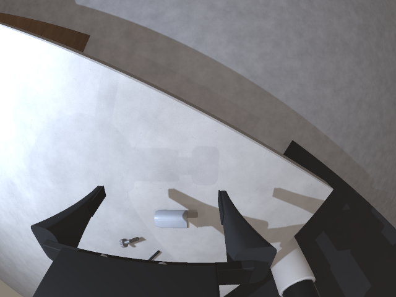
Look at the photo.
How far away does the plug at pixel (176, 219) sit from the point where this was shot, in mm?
232
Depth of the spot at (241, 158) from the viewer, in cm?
22.4
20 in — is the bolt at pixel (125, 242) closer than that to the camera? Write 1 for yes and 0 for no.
1
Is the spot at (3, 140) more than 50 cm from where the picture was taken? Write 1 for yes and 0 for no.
0
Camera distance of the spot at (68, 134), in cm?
21.0
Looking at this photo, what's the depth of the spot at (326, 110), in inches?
34.1
